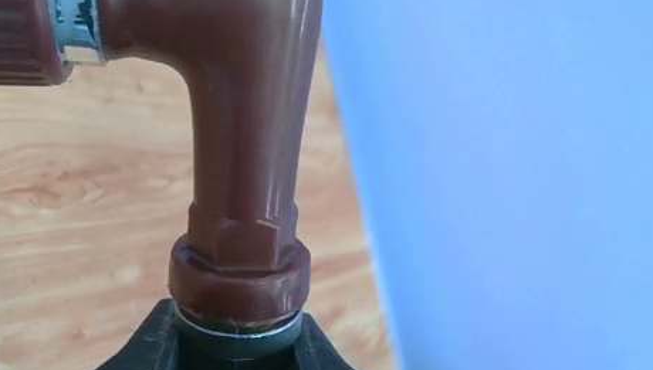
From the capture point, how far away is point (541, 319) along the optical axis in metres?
0.73

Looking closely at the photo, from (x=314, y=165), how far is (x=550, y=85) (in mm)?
266

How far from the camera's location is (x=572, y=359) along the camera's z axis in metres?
0.71

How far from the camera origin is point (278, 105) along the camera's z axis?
3.90 inches

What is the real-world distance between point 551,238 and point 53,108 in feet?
1.78

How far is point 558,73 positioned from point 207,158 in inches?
26.17

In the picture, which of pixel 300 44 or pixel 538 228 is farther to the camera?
pixel 538 228

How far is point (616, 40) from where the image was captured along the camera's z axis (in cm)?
67.2

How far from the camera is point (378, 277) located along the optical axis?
0.74 m

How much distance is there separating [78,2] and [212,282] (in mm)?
49

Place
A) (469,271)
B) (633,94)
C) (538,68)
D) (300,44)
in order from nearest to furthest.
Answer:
(300,44) → (633,94) → (538,68) → (469,271)

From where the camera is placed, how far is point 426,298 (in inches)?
31.47

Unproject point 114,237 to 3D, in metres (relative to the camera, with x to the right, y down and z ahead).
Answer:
(-0.161, 0.039, 0.446)

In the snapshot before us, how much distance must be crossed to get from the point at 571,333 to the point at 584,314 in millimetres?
27

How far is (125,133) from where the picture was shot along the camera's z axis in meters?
0.48

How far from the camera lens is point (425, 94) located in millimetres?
785

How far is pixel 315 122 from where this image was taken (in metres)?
0.71

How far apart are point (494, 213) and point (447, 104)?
0.14 m

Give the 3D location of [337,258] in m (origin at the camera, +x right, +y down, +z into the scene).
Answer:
(0.010, 0.082, 0.681)

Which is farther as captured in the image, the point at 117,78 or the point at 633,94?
the point at 633,94

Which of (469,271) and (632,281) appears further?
(469,271)

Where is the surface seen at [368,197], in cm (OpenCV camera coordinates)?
(5.3, 1.8, 83.4)

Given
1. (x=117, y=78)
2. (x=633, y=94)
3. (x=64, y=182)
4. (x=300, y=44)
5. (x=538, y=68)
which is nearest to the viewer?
(x=300, y=44)
